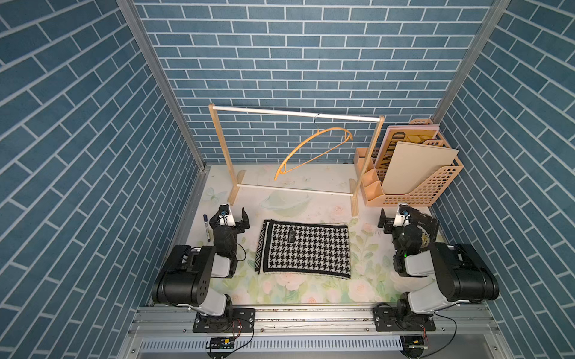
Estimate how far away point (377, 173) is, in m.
1.10
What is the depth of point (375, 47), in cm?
81.3
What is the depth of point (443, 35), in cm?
79.5
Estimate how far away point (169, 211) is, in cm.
97.3
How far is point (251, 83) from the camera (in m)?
0.92
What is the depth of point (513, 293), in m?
0.69
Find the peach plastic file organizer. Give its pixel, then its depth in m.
(414, 169), 0.956 m
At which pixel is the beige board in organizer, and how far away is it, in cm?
(413, 161), 93.8 cm
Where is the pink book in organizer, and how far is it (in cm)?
(394, 134), 97.2 cm
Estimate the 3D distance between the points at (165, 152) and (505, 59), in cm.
128.1
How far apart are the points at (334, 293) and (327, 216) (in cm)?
33.4
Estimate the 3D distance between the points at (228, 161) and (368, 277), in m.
0.75
